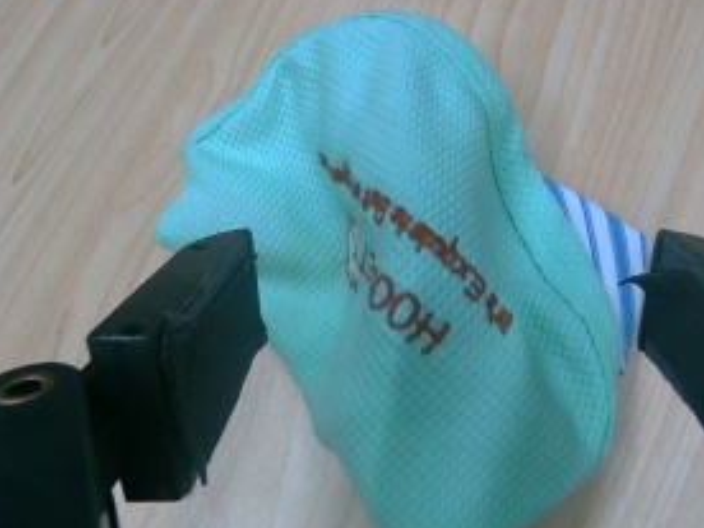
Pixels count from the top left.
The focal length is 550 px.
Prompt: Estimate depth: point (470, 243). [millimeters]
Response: Approximately 138 mm

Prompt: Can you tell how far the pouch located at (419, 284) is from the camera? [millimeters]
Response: Approximately 134 mm

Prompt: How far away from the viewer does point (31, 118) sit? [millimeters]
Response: Approximately 274 mm

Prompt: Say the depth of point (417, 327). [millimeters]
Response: Approximately 133 mm

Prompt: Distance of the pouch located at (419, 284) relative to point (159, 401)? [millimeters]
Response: Approximately 74 mm

